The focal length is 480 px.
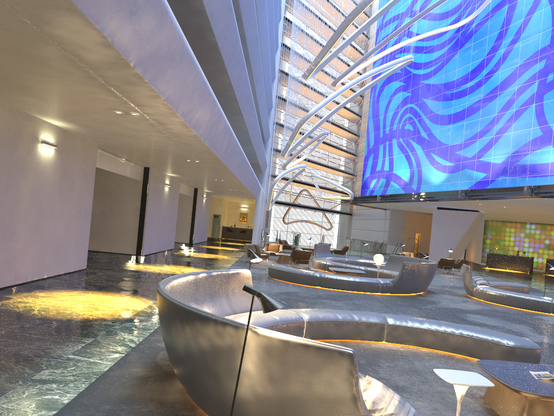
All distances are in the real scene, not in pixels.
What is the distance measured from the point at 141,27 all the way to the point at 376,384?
4.55m

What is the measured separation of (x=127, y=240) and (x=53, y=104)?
1063cm

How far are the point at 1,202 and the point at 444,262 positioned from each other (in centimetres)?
2118

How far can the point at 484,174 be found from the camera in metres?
28.8

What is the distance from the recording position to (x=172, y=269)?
49.3 ft

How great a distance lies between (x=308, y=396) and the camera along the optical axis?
312 centimetres

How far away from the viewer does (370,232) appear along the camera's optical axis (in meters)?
54.7

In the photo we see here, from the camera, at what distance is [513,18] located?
90.7 feet

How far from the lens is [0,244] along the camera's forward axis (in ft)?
29.5

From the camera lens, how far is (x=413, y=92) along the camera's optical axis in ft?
122

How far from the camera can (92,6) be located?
14.4ft

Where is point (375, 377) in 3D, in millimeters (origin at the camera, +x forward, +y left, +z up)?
(5745, -1177, -1836)

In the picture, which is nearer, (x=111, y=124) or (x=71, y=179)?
(x=111, y=124)

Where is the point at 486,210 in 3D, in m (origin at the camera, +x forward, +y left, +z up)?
(33.90, -14.78, 0.99)

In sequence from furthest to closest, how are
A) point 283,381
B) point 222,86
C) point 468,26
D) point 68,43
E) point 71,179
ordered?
point 468,26 → point 222,86 → point 71,179 → point 68,43 → point 283,381

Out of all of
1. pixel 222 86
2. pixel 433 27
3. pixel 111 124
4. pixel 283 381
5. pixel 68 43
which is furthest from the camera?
pixel 433 27

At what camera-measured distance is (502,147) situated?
2752 centimetres

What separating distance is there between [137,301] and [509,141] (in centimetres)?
2466

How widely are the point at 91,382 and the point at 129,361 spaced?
2.46ft

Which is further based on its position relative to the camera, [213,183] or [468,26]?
[468,26]

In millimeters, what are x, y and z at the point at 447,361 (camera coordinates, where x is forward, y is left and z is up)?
(6841, -2435, -1954)

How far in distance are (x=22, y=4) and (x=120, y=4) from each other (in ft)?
2.99

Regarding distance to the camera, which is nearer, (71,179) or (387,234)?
(71,179)
